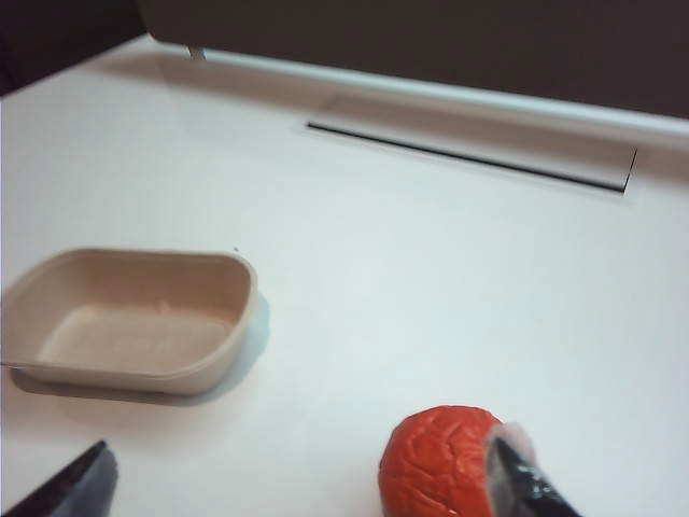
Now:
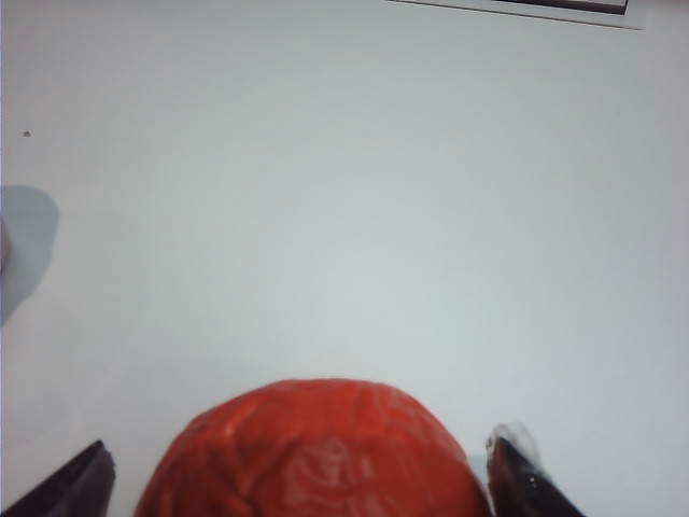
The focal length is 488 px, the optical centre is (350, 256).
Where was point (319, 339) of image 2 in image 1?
[435, 394]
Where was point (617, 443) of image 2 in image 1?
[602, 463]
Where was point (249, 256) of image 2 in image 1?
[388, 342]
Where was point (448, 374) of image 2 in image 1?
[510, 420]
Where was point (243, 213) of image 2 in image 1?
[382, 314]
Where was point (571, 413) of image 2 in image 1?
[578, 446]
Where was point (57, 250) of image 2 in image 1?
[273, 328]
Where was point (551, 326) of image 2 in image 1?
[570, 399]
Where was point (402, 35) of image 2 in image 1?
[475, 195]
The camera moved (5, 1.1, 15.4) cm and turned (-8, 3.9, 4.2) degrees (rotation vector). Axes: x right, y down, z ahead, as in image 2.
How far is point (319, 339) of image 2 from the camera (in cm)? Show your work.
In image 1: (435, 394)
Lens distortion: small
Corrected for the turn = (435, 394) rotated by (8, -3.9, -4.2) degrees = (406, 317)
Shift in x = 406 − 319 = 87 px
Pixels from centre = 406 − 350 = 56 px
Depth = (focal length × move right − pixels from centre × move ahead) ÷ shift = (488 × 5 − 56 × 15.4) ÷ 87 = (2440 − 862.4) ÷ 87 = 1577.6 ÷ 87 = 18.1 cm
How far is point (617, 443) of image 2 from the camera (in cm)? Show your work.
In image 1: (602, 463)
Lens distortion: small
Corrected for the turn = (602, 463) rotated by (8, -3.9, -4.2) degrees = (562, 365)
Shift in y = 365 − 443 = -78 px
Pixels from centre = 365 − 256 = 109 px
Depth = (focal length × move down − pixels from centre × move ahead) ÷ shift = (488 × 1.1 − 109 × 15.4) ÷ (-78) = (536.8 − 1678.6) ÷ (-78) = -1141.8 ÷ (-78) = 14.6 cm
